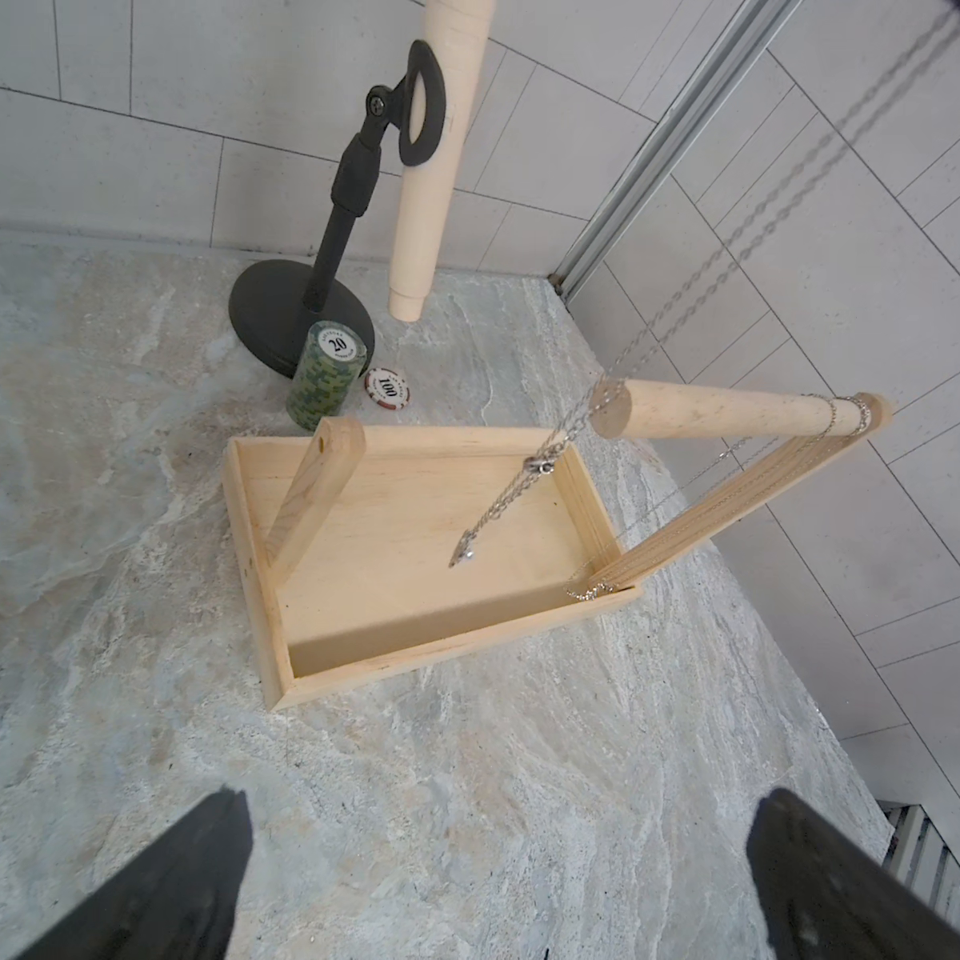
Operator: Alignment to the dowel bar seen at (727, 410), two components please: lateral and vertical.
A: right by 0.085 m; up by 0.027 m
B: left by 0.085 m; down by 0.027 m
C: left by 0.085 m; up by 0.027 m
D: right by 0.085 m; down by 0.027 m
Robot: A
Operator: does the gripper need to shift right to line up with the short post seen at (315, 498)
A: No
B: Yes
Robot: A
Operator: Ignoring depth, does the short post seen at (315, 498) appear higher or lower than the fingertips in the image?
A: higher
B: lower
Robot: A
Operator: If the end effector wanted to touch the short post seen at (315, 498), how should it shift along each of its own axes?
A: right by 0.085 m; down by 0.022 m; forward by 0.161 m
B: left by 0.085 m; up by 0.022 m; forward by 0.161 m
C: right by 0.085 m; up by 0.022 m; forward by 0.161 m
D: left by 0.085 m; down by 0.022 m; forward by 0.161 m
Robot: D
